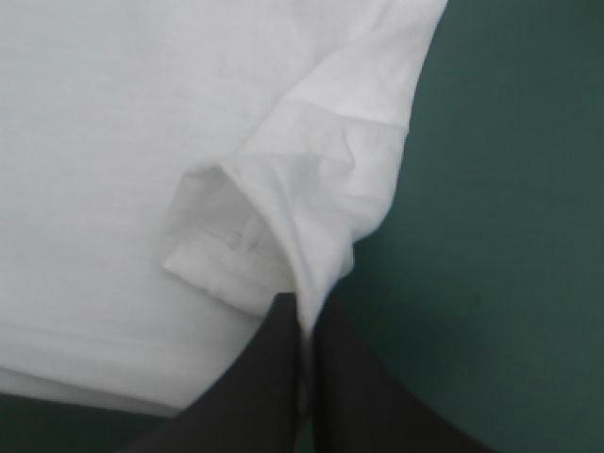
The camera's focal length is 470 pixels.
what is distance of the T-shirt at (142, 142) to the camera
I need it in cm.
I'd estimate 19.3 centimeters.
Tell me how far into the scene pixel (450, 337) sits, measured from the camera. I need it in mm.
Roughly 179 millimeters from the viewpoint.
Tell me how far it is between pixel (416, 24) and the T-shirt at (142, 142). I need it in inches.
They're about 4.8 inches apart.
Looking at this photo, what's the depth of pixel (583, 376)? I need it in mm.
About 172 millimeters.
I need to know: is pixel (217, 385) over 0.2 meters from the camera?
Nope.
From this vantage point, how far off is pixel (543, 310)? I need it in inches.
Maybe 7.0 inches.
